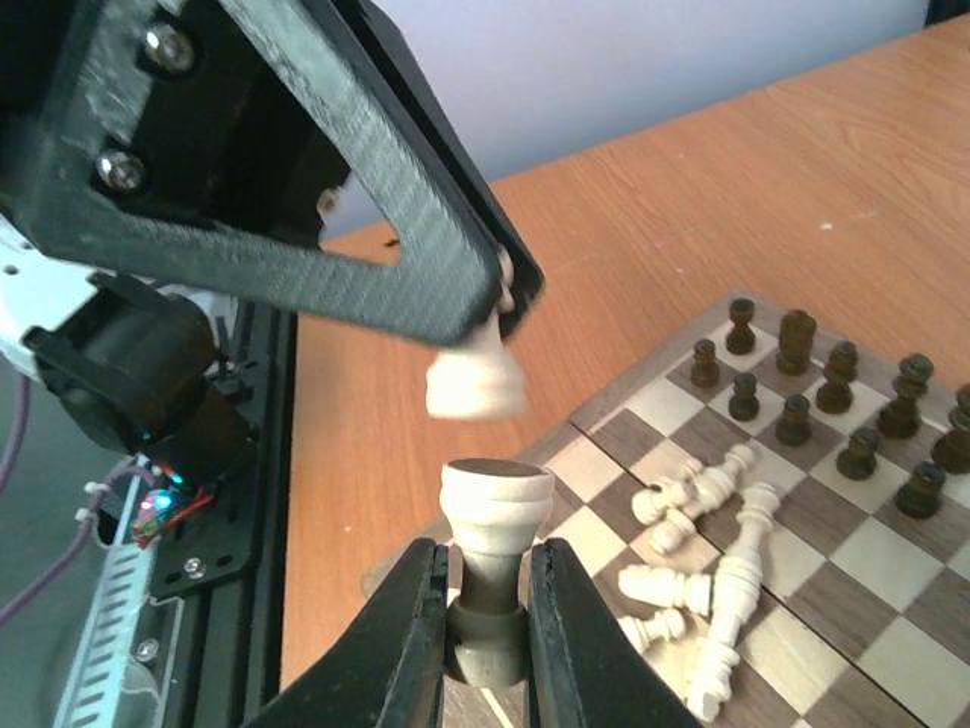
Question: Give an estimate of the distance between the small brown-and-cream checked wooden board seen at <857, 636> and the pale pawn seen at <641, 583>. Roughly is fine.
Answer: Roughly 0.08 m.

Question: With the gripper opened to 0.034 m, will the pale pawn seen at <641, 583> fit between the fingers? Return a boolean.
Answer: True

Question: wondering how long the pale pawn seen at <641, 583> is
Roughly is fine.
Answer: Roughly 0.04 m.

